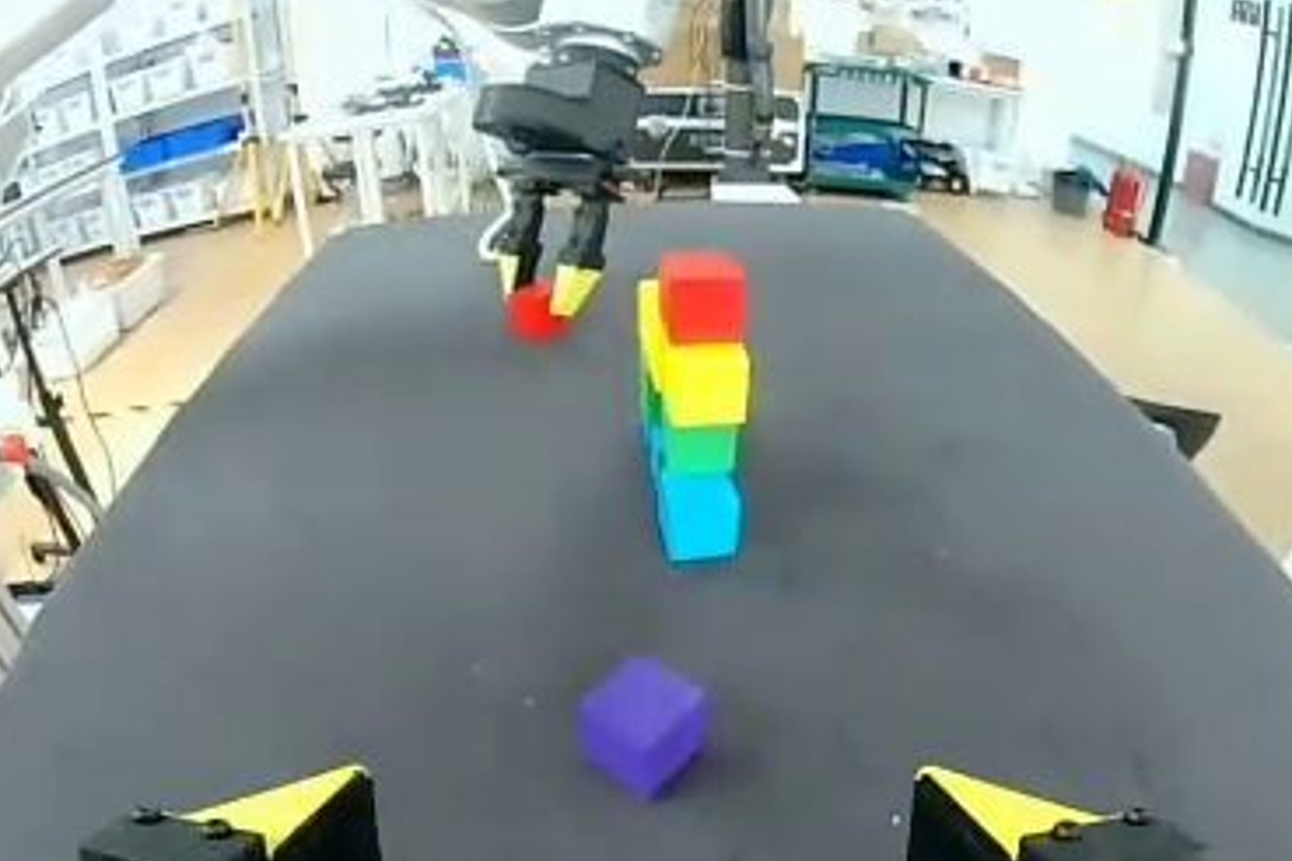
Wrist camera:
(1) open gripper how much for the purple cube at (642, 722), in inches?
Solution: 1.5 inches
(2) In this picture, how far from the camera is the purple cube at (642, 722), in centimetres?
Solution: 22.6 centimetres
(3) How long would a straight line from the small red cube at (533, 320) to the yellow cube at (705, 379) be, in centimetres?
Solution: 25.0 centimetres
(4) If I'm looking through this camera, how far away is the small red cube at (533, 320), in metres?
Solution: 0.499 metres
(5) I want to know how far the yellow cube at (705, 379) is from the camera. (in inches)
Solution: 11.4 inches
